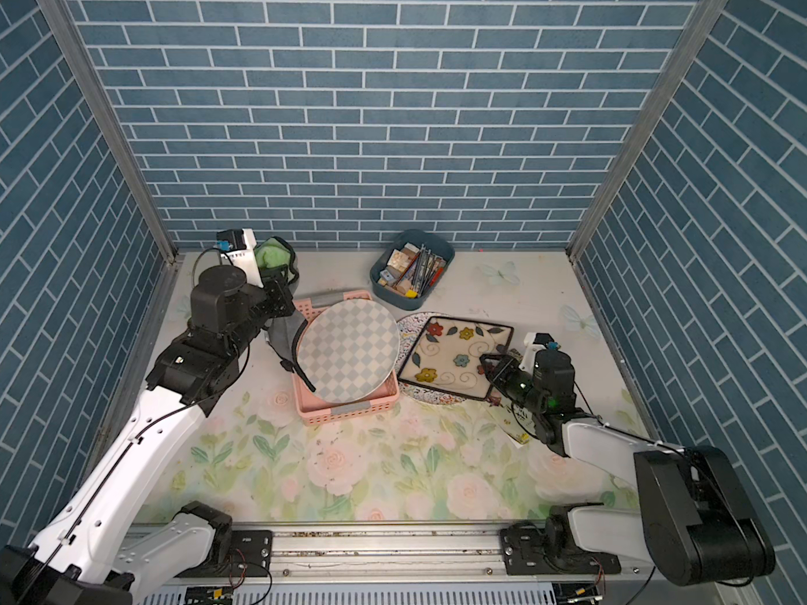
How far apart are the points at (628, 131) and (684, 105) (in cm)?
12.7
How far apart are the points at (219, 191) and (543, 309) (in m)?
0.896
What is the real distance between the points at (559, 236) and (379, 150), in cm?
61.1
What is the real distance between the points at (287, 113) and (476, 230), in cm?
61.2
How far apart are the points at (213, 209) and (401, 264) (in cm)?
53.3
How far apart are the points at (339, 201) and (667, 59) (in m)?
0.770
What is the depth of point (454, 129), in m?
0.982
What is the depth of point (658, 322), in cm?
93.4
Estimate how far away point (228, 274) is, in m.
0.524
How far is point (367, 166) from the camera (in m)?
1.060
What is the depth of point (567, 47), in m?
0.847
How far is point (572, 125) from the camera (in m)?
0.973
